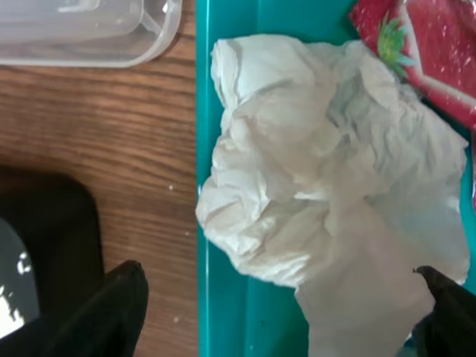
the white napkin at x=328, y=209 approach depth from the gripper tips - 1.5 cm
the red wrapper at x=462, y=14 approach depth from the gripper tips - 3.1 cm
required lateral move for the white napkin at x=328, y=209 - Right
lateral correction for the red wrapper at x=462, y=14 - Right
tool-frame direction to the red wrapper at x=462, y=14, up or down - Up
